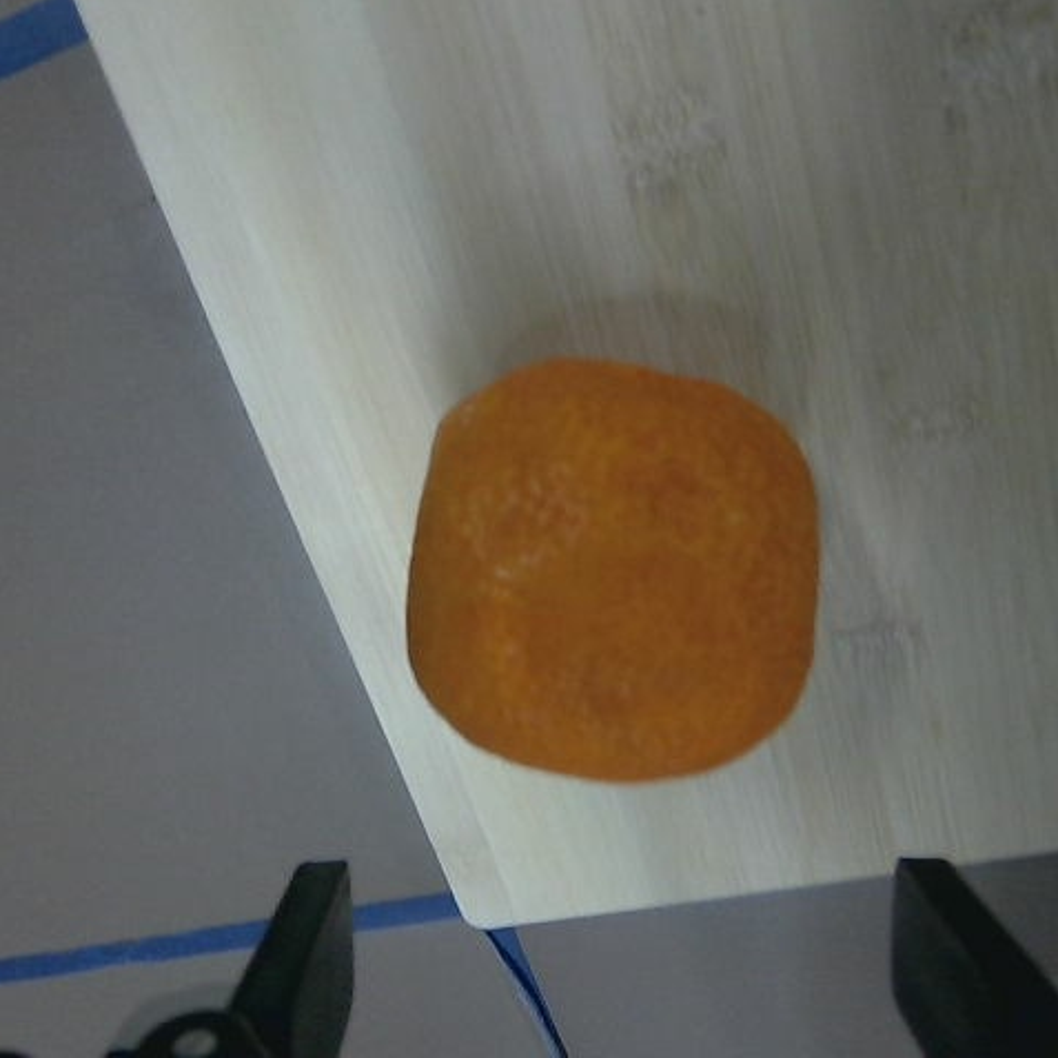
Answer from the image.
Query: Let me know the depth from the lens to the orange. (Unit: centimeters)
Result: 15.0
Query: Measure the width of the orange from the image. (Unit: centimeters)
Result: 6.6
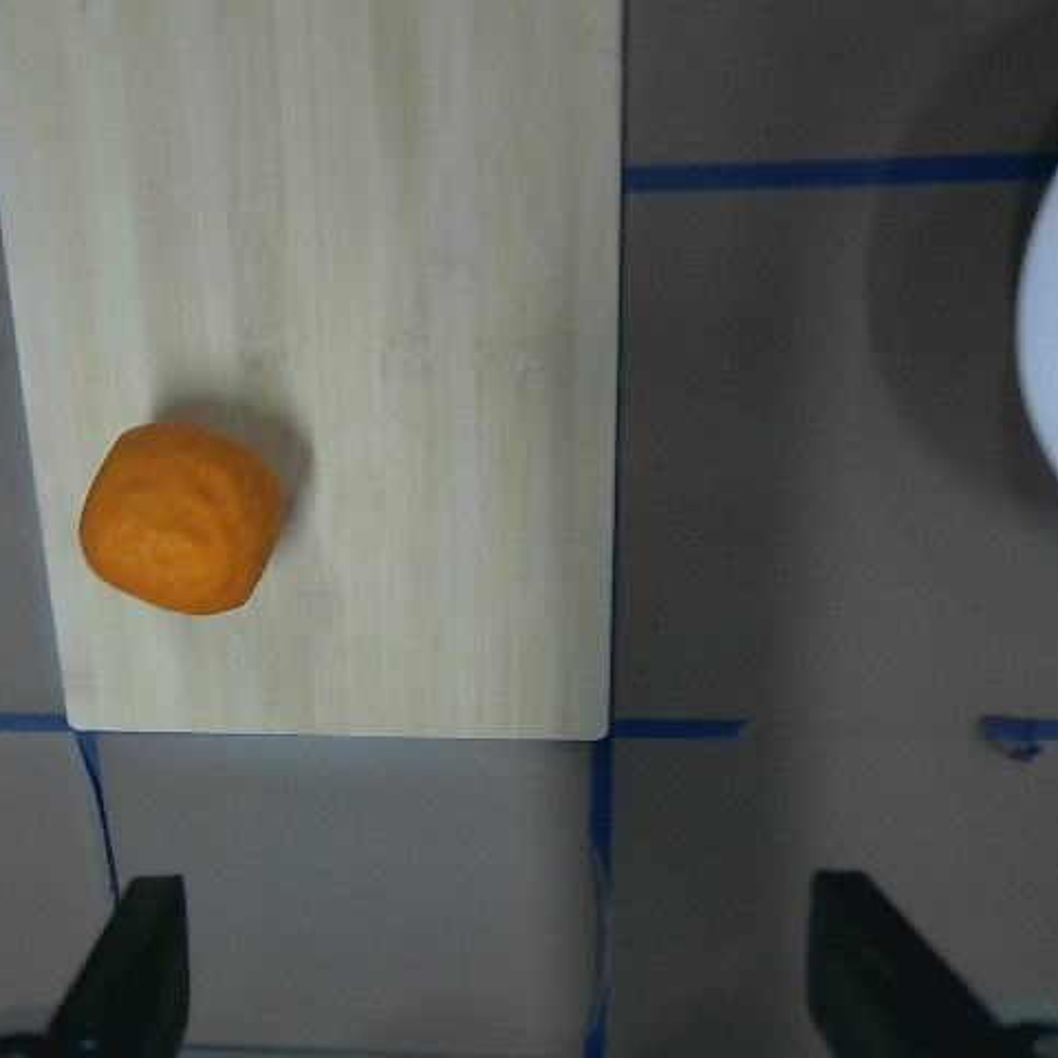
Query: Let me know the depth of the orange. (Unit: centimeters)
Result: 36.0
